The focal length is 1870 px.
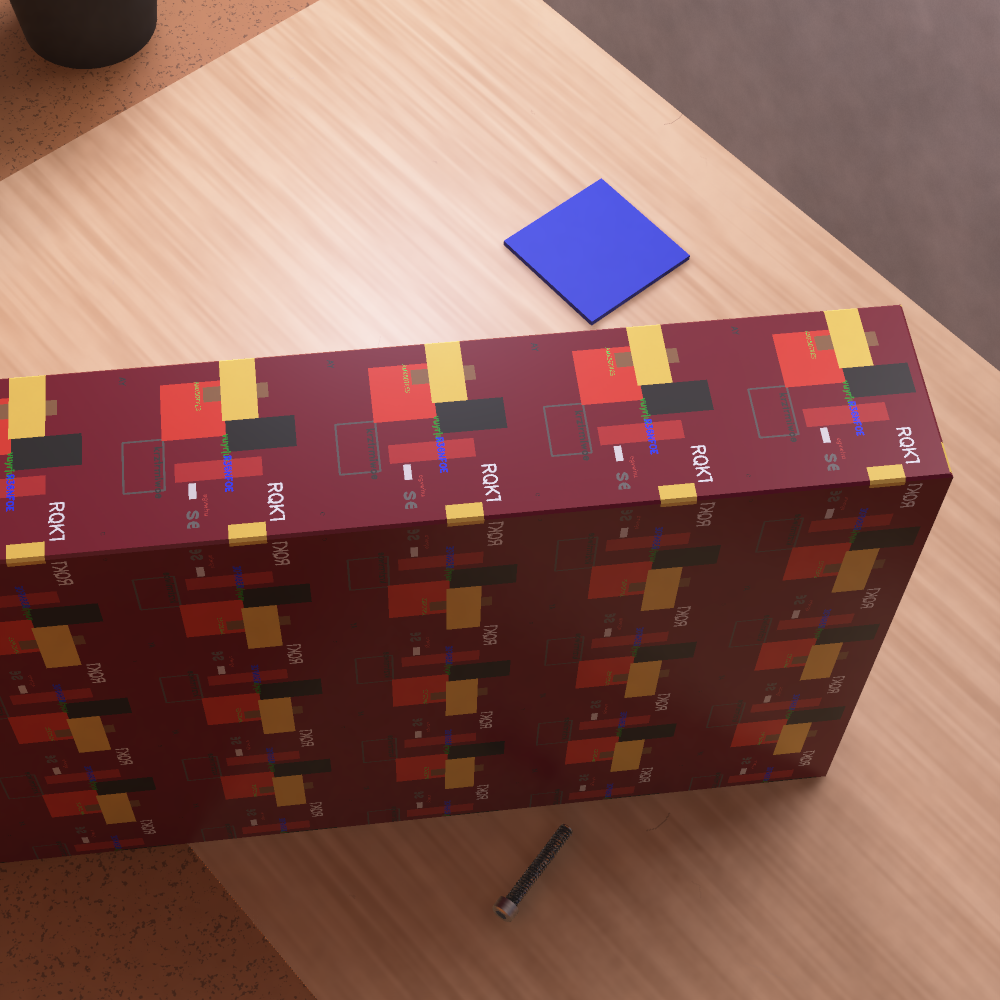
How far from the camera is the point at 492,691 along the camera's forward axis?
547mm

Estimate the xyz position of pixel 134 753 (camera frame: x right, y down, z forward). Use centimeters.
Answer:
(-10.8, 7.5, 55.2)

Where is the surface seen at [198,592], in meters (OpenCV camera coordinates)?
(-0.077, 0.024, 0.478)

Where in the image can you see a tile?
(596, 251)

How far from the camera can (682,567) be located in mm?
498

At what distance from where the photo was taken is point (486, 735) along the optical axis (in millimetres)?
572

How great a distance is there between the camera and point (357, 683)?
0.532 m

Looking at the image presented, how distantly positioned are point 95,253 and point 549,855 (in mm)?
310

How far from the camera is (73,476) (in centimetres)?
46.8

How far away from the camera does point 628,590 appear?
50.5 centimetres

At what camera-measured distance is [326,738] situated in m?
0.560

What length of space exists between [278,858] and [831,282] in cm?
32.0

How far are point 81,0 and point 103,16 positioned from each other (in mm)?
14

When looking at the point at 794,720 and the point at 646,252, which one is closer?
the point at 794,720

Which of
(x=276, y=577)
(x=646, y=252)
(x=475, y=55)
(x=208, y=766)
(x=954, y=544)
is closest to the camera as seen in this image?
(x=276, y=577)

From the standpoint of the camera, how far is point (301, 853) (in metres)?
0.614

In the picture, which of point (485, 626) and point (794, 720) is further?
point (794, 720)
